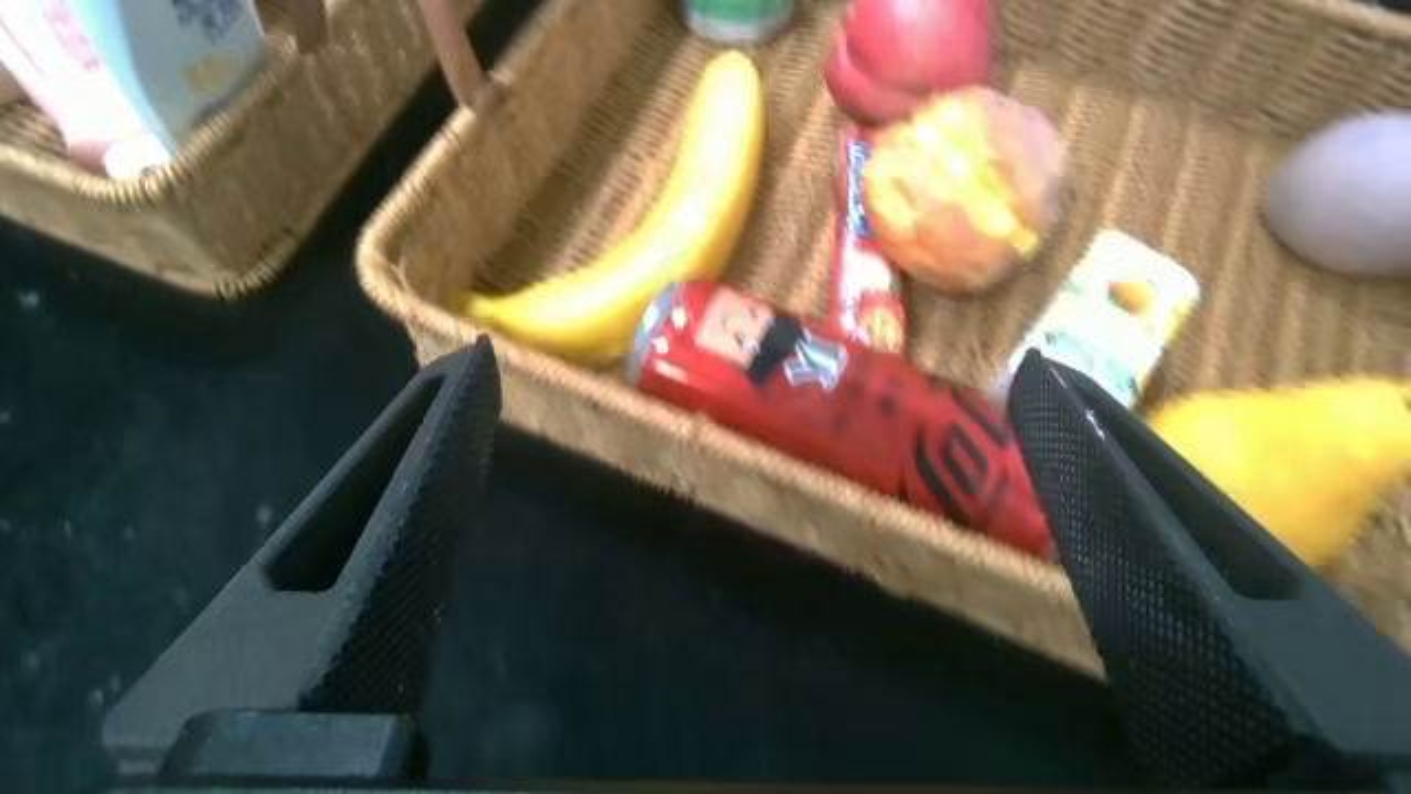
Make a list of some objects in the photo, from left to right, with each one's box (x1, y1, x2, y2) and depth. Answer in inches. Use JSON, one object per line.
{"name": "wicker basket", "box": [0, 0, 434, 298], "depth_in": 11.1}
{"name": "wicker basket", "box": [357, 0, 1411, 673], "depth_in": 13.9}
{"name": "yellow banana", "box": [463, 51, 765, 364], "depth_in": 10.6}
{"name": "red soda can", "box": [626, 280, 1052, 556], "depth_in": 9.1}
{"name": "red apple", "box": [825, 0, 992, 124], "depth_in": 12.0}
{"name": "red snack wrapper", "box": [829, 124, 906, 353], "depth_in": 10.9}
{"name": "orange yellow round fruit", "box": [862, 86, 1065, 293], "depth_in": 10.3}
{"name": "white yellow packet", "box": [985, 229, 1199, 408], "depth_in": 10.0}
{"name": "yellow pear", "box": [1151, 379, 1411, 567], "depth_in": 8.3}
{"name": "grey oval object", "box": [1263, 110, 1411, 278], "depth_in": 11.5}

